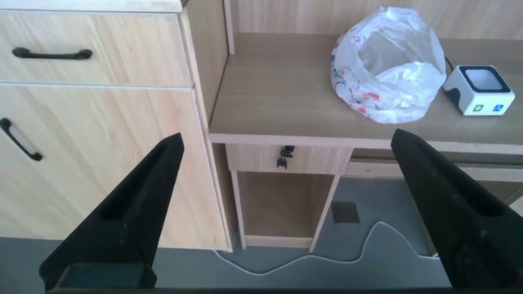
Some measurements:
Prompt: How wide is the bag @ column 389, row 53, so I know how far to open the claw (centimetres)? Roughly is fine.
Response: 23

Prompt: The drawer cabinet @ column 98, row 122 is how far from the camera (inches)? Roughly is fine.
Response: 20

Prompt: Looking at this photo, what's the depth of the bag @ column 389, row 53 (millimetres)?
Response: 652

